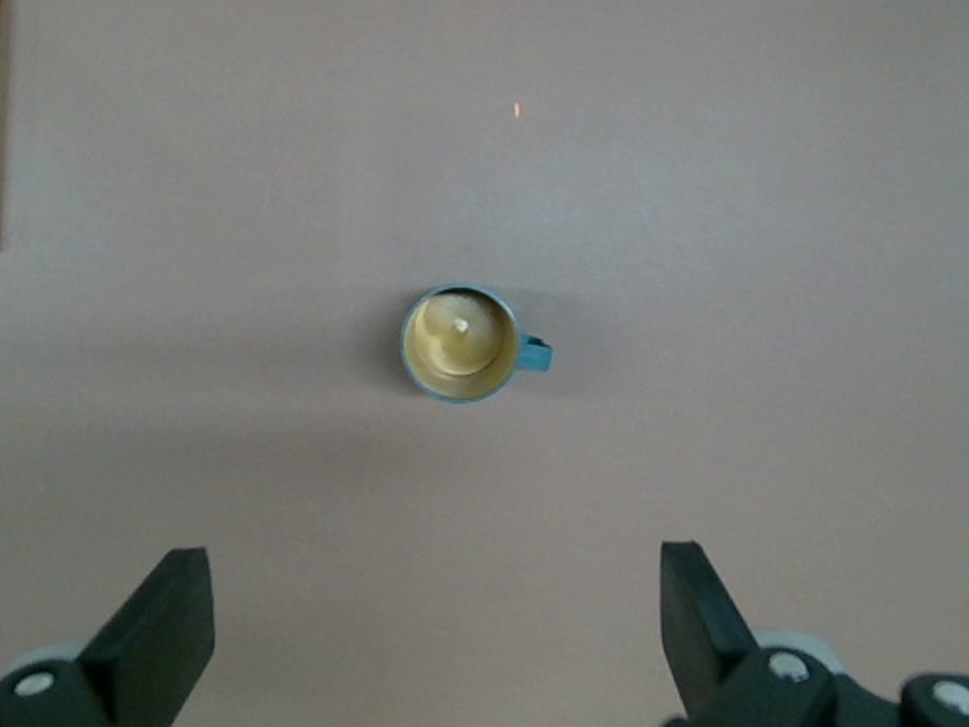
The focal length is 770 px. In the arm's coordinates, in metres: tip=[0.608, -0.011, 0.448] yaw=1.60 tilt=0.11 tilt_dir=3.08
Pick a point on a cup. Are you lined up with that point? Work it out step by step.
Cup: pixel (463, 341)
Where the gripper would land: (464, 353)
Gap right in the image ~ -0.001 m
Gap up in the image ~ 0.009 m
Image right, in the arm's axes = (cos(yaw), sin(yaw)) = (cos(1.60), sin(1.60)) = (-0.029, 1.000)
Image up, in the arm's axes = (-sin(yaw), cos(yaw)) = (-1.000, -0.029)
Move = gap right * image right + gap up * image up = -0.001 * (-0.029, 1.000) + 0.009 * (-1.000, -0.029) = (-0.009, -0.001) m
New position = tip + move = (0.608, -0.011) + (-0.009, -0.001) = (0.599, -0.012) m
Length of the move = sqrt((-0.009)**2 + (-0.001)**2) = 0.009 m
Lined up (within 0.02 m)? 0.009 < 0.02, so yes
